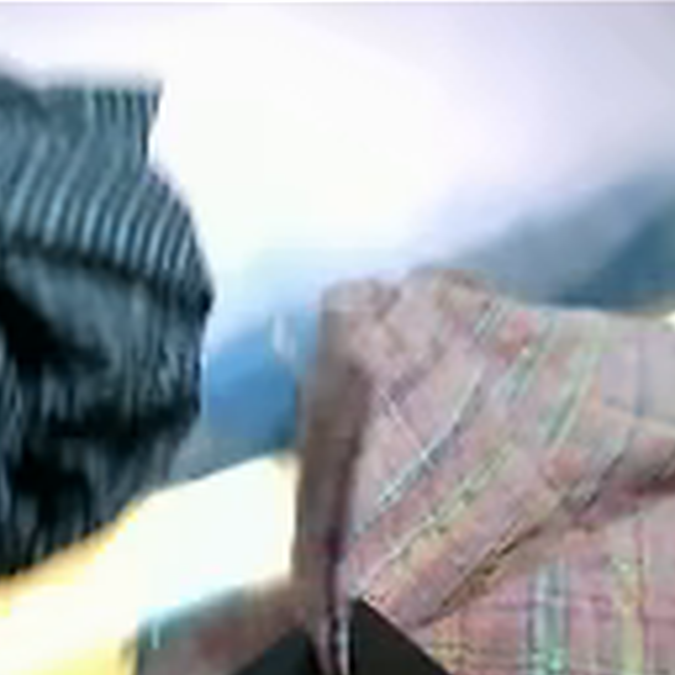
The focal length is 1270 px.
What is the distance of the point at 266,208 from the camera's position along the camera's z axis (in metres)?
0.768

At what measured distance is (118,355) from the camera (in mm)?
631

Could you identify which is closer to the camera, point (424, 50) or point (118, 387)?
point (118, 387)

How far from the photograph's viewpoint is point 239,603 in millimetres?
619

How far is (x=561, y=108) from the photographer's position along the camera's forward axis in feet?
2.917

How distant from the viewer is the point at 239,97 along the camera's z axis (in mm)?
810

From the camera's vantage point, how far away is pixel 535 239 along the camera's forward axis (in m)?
0.814

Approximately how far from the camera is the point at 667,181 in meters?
0.876

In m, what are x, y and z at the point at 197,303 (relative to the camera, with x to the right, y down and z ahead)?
(-0.076, -0.019, 0.697)

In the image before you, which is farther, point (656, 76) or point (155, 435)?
point (656, 76)

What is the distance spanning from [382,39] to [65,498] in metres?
0.412

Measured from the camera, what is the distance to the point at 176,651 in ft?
1.951

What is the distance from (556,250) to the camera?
81.3 cm

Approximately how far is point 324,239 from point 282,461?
0.520ft

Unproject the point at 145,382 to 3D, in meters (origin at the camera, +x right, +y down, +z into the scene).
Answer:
(-0.098, 0.023, 0.647)

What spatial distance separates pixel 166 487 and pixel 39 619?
9.8 cm

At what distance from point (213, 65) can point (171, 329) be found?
0.220 m

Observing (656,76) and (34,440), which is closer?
(34,440)

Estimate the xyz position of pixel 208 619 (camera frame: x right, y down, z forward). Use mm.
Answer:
(-63, 138, 608)

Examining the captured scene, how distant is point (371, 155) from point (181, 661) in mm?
363

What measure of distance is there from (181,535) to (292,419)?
0.307 ft
